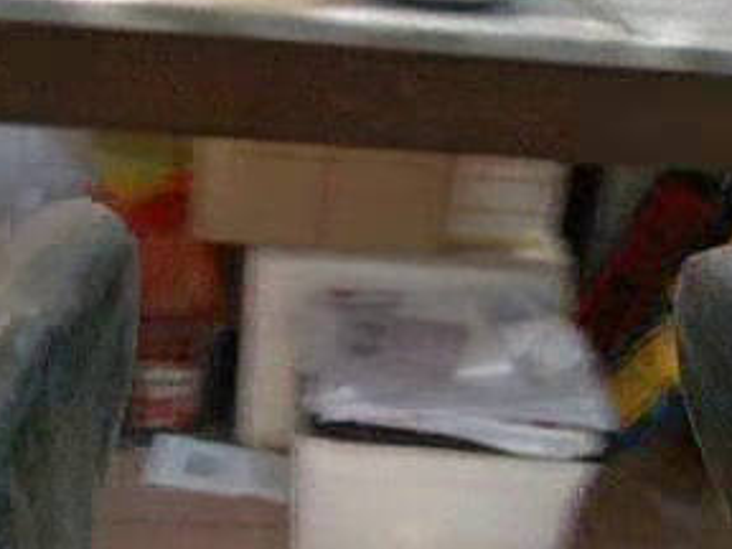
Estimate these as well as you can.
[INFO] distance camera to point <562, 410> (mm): 1048
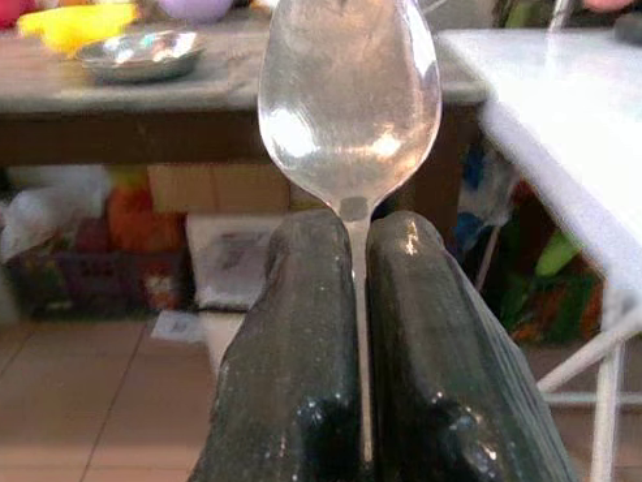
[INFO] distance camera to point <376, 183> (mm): 112
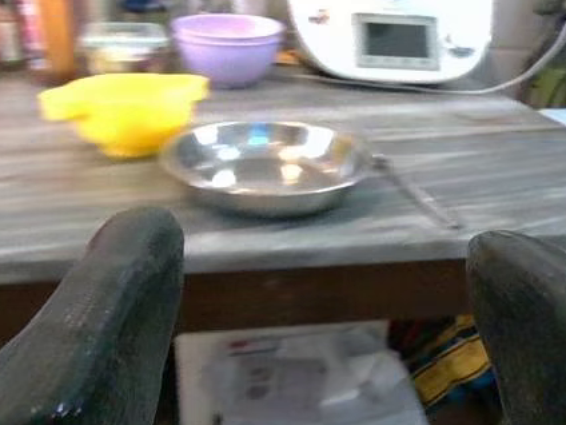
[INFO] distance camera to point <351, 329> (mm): 966
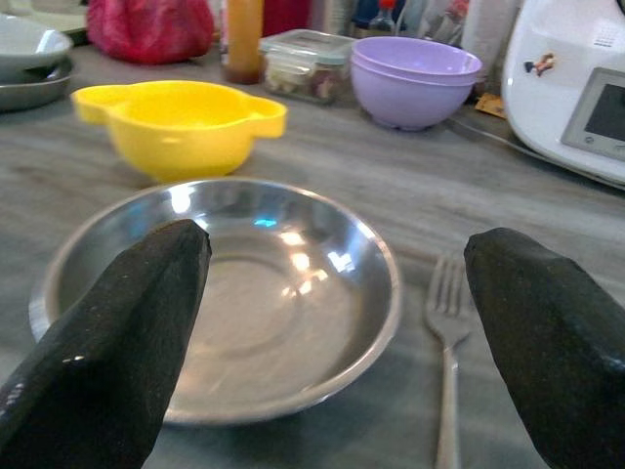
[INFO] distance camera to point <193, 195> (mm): 235
